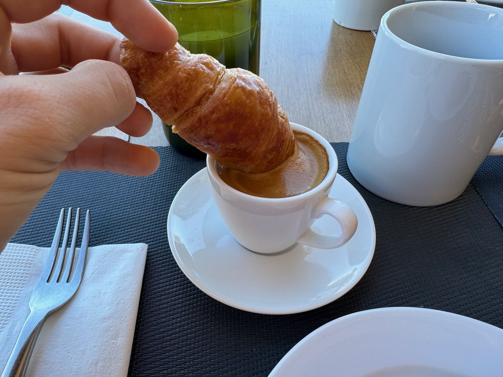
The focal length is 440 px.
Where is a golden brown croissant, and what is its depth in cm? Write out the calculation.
Position in the image: (213, 106)
Edge pixels: (120, 46), (289, 154)
Apparent size = sqrt((289 - 120)^2 + (154 - 46)^2) = 201 px
Actual size ≈ 9.4 cm
Distance = focal length * actual size / apparent size = 440 * 9.4 / 201 = 20.6 cm
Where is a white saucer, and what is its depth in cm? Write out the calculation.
Position in the image: (261, 270)
Edge pixels: (170, 243), (367, 267)
Apparent size = sqrt((367 - 170)^2 + (267 - 243)^2) = 198 px
Actual size ≈ 10.9 cm
Distance = focal length * actual size / apparent size = 440 * 10.9 / 198 = 24.2 cm
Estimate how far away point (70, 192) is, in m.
0.288
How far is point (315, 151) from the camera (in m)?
0.258
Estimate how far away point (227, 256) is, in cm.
24.9
